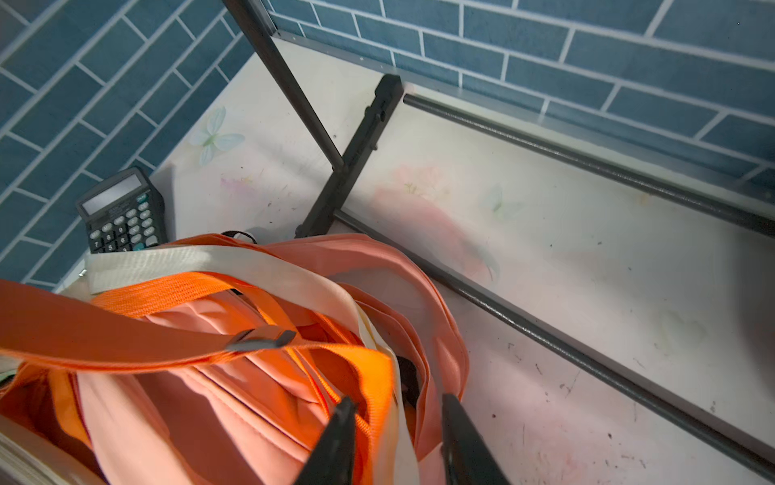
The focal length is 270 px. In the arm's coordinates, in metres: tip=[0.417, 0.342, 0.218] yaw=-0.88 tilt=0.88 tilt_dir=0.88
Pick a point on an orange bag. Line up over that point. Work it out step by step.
Orange bag: at (133, 386)
Going straight down, the gripper lands at: (429, 387)
Gap right in the picture: about -0.190 m
Gap up in the picture: about 0.000 m
Picture right, in the arm's axes = (cos(yaw), sin(yaw)) = (cos(-0.88), sin(-0.88)) = (0.637, -0.771)
Picture up, in the arm's axes = (-sin(yaw), cos(yaw)) = (0.771, 0.637)
Move = gap right * picture right + gap up * picture up = -0.190 * (0.637, -0.771) + 0.000 * (0.771, 0.637) = (-0.121, 0.146) m
New position = tip + move = (0.417, 0.342) + (-0.121, 0.146) = (0.296, 0.488) m
Distance to move = sqrt((-0.121)^2 + 0.146^2) = 0.190 m
Already lined up (within 0.02 m)? 0.190 >= 0.02, so no
